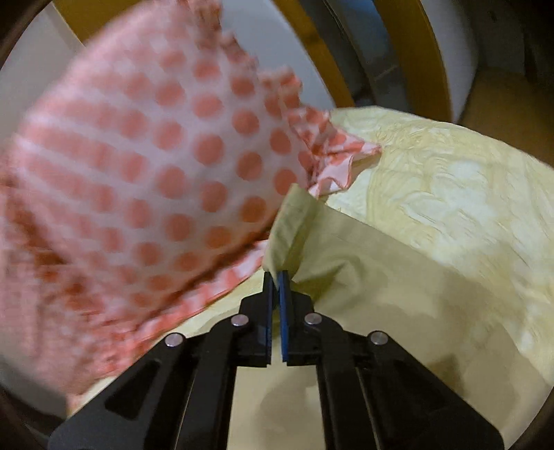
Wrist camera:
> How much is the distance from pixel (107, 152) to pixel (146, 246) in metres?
0.089
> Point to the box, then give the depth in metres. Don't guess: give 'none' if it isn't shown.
none
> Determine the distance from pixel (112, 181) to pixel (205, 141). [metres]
0.085
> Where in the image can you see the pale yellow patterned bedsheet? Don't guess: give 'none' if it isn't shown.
(450, 180)
